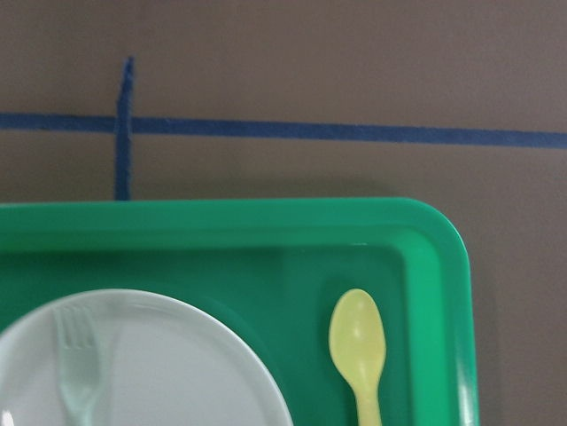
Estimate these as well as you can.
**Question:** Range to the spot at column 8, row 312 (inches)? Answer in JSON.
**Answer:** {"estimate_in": 9.7}

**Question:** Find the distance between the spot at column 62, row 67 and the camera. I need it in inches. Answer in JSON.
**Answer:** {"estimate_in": 10.1}

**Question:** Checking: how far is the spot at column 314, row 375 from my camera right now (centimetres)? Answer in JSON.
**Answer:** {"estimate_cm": 24.8}

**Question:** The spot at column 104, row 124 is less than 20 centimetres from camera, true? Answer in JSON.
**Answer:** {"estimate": false}

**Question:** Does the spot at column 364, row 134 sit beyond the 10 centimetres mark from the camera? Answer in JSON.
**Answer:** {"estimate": true}

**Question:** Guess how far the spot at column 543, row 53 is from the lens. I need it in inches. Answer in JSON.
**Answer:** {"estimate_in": 10.8}

